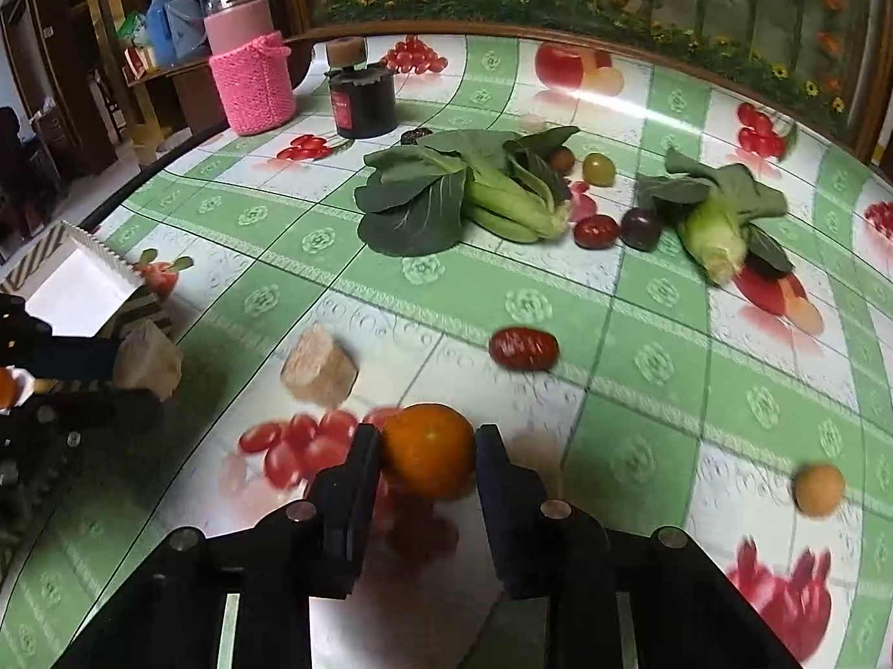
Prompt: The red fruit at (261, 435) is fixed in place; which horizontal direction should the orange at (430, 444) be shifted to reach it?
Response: left

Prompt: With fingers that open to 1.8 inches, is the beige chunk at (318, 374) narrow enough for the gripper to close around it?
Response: yes

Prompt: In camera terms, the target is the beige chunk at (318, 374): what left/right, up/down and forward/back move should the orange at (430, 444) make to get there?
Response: left 1.7 inches, up 0.6 inches, forward 1.4 inches

